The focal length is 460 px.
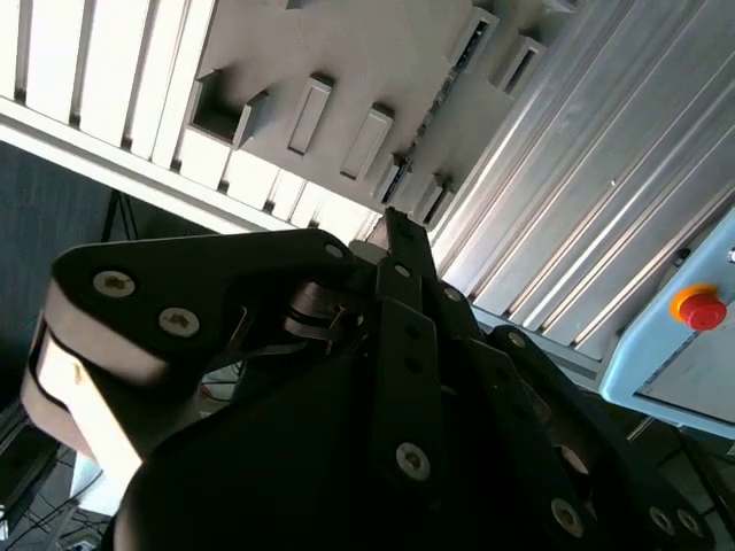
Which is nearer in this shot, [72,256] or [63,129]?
[72,256]

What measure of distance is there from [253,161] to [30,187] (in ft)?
4.36

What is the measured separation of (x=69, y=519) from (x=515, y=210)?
8.288 ft

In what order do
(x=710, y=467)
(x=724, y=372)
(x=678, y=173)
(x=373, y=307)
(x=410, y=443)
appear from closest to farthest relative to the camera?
1. (x=410, y=443)
2. (x=373, y=307)
3. (x=678, y=173)
4. (x=724, y=372)
5. (x=710, y=467)

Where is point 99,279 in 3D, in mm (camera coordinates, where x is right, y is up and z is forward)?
(-46, -1, 77)

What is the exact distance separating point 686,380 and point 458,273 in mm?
234

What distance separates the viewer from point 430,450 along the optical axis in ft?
0.23

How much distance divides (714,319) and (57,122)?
0.53 m

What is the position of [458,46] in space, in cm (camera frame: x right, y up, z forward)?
(5.9, 14.4, 28.8)

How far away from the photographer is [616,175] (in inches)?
13.80

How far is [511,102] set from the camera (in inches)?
12.61

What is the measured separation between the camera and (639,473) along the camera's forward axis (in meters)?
0.09

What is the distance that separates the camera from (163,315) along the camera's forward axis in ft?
0.25

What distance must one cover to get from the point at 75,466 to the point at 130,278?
227.3 centimetres

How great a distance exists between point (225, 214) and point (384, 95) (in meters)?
0.17

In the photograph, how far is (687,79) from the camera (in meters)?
0.31

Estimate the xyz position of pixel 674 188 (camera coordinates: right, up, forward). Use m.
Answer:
(0.243, 0.065, 0.354)

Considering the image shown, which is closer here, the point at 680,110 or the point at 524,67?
the point at 524,67

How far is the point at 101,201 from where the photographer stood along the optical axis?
4.342 ft

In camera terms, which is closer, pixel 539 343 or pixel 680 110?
pixel 680 110

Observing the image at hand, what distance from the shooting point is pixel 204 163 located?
1.188 feet

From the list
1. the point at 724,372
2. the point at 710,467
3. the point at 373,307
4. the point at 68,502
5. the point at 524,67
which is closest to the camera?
the point at 373,307

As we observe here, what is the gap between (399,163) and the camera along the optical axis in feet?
1.09
